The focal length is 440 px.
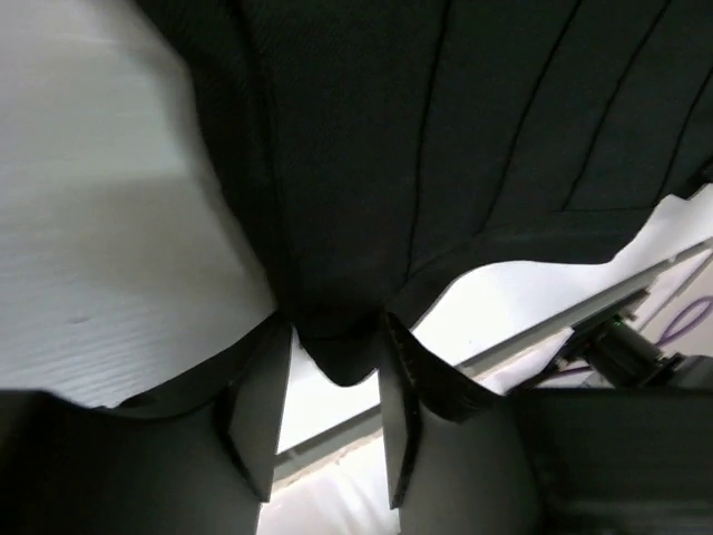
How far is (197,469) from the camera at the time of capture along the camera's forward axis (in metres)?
0.063

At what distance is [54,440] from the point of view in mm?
38

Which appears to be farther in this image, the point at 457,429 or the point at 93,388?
the point at 93,388

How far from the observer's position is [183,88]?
8.1 cm

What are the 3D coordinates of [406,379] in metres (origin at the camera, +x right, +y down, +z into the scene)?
(0.011, 0.021, 0.085)

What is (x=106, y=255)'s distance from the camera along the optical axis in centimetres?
9.6

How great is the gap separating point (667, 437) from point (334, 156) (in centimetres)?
9.0

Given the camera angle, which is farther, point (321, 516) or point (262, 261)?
point (321, 516)

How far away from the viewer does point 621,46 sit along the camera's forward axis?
0.144 m

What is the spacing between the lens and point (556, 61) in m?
0.131

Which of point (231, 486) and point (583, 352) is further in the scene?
point (583, 352)

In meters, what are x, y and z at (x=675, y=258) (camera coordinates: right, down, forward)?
(0.409, -0.015, 0.540)

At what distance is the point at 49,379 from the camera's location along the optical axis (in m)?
0.108

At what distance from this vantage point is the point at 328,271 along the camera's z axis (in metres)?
0.134

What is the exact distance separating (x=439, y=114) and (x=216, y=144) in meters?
0.061

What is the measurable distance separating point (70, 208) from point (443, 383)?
0.264ft

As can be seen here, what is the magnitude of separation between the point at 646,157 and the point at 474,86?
140 mm

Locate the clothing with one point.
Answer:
(446, 134)
